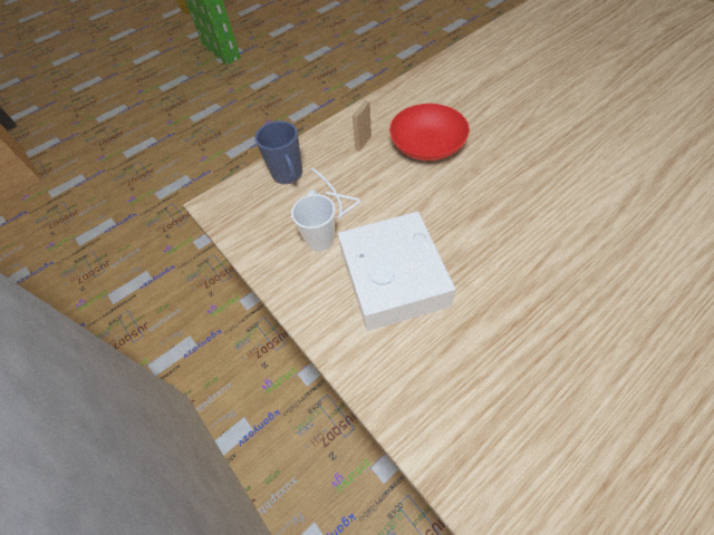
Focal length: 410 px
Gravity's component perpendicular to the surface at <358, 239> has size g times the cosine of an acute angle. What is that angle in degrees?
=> approx. 0 degrees
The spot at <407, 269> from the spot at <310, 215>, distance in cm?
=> approx. 21.4 cm
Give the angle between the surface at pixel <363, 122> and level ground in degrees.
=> approx. 90 degrees
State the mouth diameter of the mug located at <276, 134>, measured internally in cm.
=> approx. 7.3 cm
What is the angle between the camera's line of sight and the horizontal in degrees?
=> approx. 57 degrees
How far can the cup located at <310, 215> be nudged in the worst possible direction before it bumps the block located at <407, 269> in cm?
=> approx. 1.5 cm
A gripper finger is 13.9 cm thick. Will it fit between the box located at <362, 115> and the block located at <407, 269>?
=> yes
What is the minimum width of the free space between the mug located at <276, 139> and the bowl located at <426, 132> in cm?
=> approx. 18.8 cm
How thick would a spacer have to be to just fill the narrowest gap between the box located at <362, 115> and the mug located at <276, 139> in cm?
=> approx. 11.5 cm
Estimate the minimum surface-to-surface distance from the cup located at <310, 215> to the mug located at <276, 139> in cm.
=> approx. 9.2 cm
